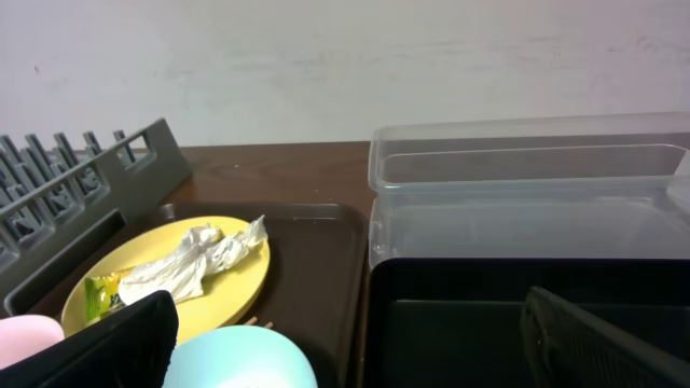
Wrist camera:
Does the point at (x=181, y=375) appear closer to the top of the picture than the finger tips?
No

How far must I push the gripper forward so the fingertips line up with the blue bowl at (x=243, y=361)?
Approx. 10.2 cm

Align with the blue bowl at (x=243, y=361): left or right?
Left

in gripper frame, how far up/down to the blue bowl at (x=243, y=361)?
Down 14.0 cm

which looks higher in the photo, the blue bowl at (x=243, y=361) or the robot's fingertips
The robot's fingertips

